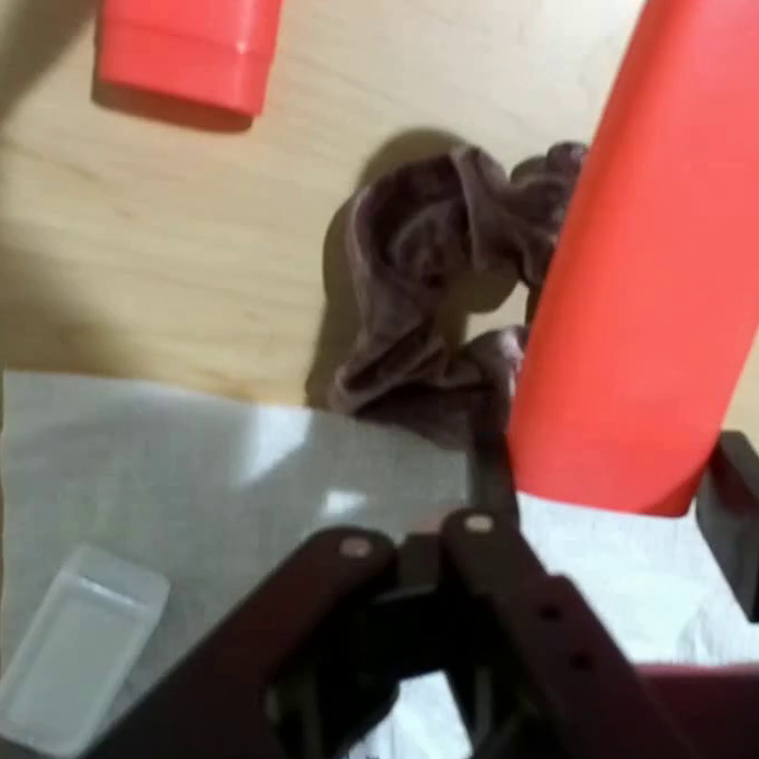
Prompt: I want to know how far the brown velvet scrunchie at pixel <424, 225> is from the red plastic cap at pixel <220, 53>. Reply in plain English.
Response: The segment joining the brown velvet scrunchie at pixel <424, 225> and the red plastic cap at pixel <220, 53> has a length of 0.066 meters.

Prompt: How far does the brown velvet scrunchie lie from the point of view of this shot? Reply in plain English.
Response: The camera sees the brown velvet scrunchie at a depth of 0.228 meters.

